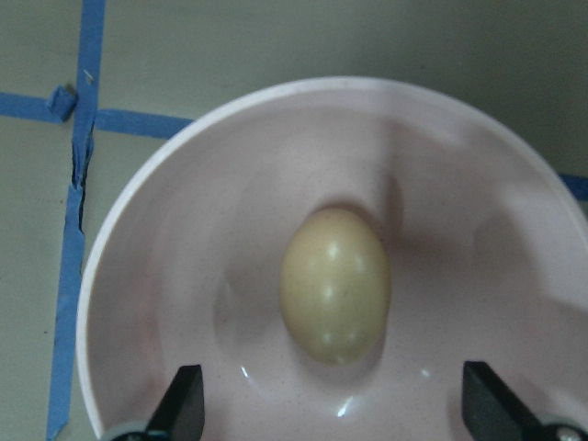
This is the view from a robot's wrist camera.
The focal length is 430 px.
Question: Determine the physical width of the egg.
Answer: approximately 0.041 m

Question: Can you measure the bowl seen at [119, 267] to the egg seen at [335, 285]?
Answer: approximately 0.072 m

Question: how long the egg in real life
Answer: approximately 0.058 m

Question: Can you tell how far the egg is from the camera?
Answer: approximately 0.151 m

